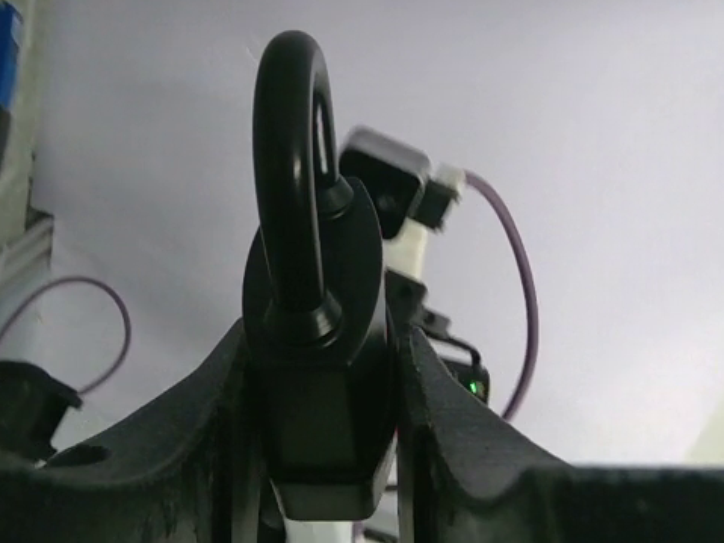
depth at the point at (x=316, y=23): 666mm
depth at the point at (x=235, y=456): 89mm
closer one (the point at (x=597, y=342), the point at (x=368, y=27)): the point at (x=368, y=27)
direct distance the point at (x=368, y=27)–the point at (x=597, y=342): 464mm
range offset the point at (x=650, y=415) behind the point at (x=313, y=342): 739mm
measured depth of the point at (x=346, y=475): 121mm
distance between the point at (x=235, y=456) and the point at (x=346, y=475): 37mm
